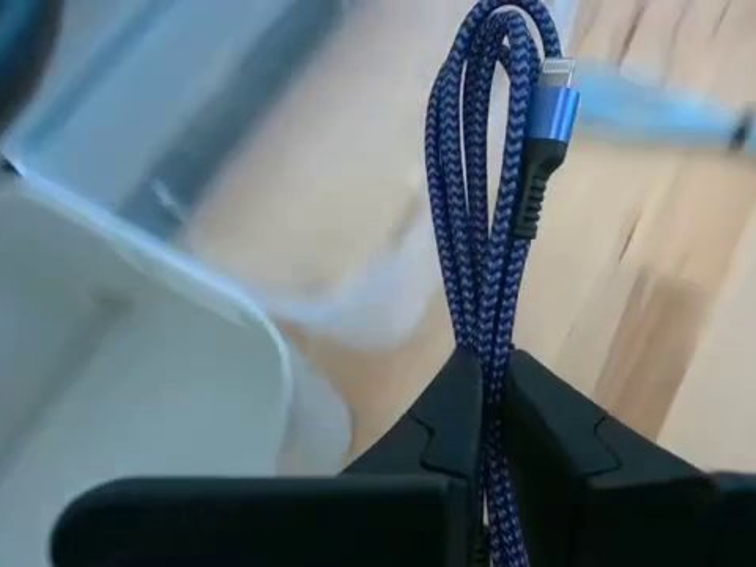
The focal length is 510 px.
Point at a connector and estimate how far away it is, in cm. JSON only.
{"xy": [556, 96], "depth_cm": 9.8}
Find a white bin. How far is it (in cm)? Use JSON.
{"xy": [122, 372], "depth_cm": 21.8}
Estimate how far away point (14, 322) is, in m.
0.188
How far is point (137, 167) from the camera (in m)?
0.214
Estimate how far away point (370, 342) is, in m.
0.210
